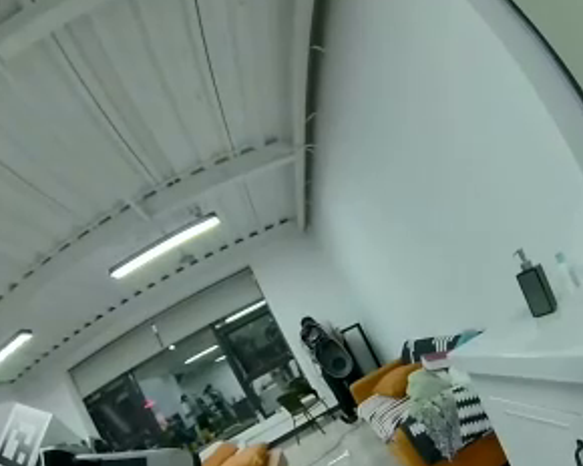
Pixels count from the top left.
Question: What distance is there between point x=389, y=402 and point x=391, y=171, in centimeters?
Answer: Approx. 153 cm

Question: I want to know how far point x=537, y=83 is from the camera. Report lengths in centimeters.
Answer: Approx. 69 cm

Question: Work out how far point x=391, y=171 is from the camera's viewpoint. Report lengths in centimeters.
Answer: Approx. 176 cm

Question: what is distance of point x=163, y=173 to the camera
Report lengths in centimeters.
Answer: Approx. 293 cm

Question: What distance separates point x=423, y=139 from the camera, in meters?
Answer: Approx. 1.33 m

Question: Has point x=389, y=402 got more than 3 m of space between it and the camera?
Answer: No

